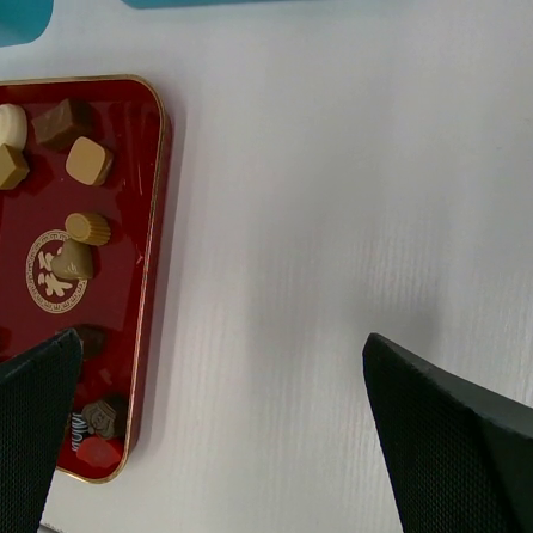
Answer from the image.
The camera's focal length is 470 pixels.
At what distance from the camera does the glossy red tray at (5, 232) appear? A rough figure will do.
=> 0.33 m
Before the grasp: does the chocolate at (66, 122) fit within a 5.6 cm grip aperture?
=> yes
